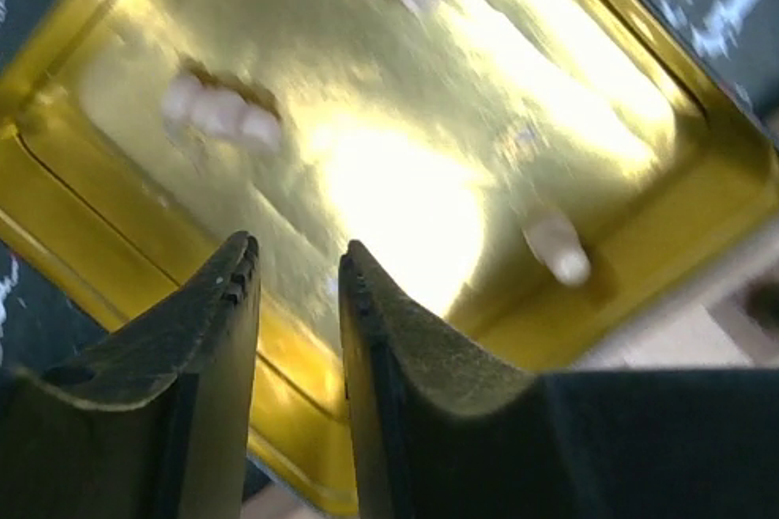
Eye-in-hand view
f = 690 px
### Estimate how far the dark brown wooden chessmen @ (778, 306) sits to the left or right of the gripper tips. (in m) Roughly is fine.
Right: 0.14 m

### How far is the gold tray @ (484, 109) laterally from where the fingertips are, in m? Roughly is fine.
Right: 0.06 m

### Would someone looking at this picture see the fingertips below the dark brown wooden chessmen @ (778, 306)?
No

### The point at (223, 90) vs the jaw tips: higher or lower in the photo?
Higher

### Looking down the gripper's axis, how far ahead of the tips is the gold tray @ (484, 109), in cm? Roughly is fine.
7 cm

